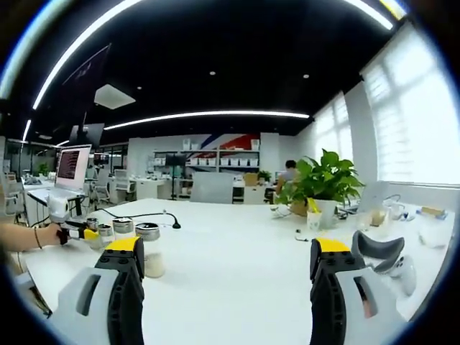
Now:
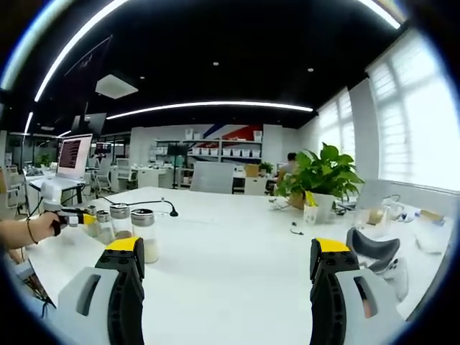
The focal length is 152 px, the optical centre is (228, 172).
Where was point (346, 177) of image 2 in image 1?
[347, 181]
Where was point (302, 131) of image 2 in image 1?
[299, 138]
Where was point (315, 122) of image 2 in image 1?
[312, 128]
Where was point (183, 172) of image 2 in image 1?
[182, 183]
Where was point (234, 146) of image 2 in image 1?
[232, 155]
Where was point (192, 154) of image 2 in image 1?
[190, 165]
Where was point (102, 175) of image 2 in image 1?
[100, 186]
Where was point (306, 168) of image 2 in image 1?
[308, 175]
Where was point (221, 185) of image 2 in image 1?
[221, 195]
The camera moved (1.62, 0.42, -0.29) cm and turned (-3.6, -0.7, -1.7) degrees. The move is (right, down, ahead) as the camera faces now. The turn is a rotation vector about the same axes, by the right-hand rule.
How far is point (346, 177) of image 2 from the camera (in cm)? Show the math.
In image 1: (347, 181)
Lens distortion: too large to triangulate
Depth ≈ 50.4 cm
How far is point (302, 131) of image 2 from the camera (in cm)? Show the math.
In image 1: (299, 138)
Lens distortion: too large to triangulate
Depth ≈ 487.1 cm
